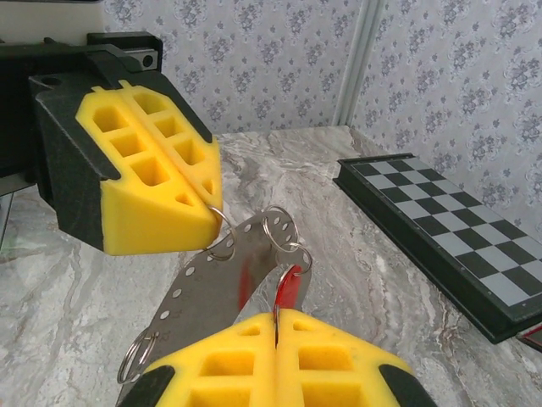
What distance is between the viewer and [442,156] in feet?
2.197

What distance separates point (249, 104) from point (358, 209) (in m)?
0.384

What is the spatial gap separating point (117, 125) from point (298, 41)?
717 mm

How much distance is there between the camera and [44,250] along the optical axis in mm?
396

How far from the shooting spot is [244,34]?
2.231ft

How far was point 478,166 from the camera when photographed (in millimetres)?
607

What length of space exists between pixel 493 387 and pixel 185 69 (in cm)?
69.4

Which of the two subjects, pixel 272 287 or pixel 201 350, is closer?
pixel 201 350

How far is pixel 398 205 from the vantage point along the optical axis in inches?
19.97

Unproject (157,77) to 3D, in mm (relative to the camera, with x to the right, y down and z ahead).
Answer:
(-47, -52, 136)

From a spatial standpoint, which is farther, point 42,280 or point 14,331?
point 42,280

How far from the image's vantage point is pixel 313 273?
1.395 feet

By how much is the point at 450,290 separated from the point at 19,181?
0.452 metres

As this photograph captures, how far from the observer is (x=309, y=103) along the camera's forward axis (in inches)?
33.49

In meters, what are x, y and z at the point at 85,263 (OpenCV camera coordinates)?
(-0.222, 0.070, 0.390)

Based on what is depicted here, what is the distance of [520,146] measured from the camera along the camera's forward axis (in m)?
0.541

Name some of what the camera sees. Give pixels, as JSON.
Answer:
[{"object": "keyring", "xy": [218, 238]}, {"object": "perforated metal strip", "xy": [207, 292]}, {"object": "key", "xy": [288, 284]}]

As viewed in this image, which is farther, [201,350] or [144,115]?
[144,115]
